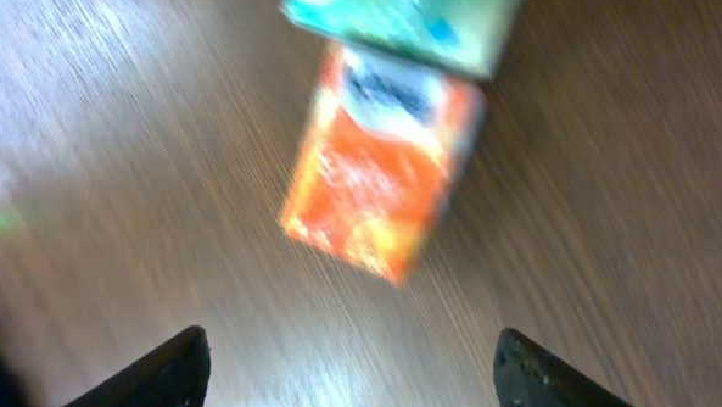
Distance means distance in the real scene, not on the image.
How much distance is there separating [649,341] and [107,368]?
0.937ft

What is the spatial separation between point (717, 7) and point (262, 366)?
0.237 metres

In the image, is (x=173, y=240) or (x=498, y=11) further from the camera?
(x=173, y=240)

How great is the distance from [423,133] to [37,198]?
229mm

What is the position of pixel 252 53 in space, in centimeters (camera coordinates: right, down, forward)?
(-4.8, -6.6, 17.2)

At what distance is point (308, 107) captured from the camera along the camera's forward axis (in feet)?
0.560

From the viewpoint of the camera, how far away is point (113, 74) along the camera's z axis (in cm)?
19.3

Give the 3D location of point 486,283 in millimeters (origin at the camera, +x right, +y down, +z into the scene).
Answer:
(53, 34, 168)

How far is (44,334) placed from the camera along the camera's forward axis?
24.6 cm

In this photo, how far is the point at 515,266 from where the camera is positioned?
16.4cm

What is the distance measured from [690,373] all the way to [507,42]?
14.6 centimetres

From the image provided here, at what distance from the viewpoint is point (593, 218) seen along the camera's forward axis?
153mm

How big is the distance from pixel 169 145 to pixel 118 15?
0.066 metres

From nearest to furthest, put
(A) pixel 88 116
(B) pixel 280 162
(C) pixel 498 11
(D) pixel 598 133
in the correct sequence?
(C) pixel 498 11
(D) pixel 598 133
(B) pixel 280 162
(A) pixel 88 116

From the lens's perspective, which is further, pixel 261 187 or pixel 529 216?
pixel 261 187

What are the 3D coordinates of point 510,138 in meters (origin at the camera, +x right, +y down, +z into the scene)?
(0.058, -0.025, 0.154)

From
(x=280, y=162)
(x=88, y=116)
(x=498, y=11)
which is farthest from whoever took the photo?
(x=88, y=116)

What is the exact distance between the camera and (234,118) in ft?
0.593

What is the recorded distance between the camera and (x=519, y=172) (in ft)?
0.512

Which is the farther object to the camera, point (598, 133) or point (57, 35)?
point (57, 35)

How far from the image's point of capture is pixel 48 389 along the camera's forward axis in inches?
10.10

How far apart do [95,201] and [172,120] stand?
2.79 inches

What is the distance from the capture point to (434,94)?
0.429ft
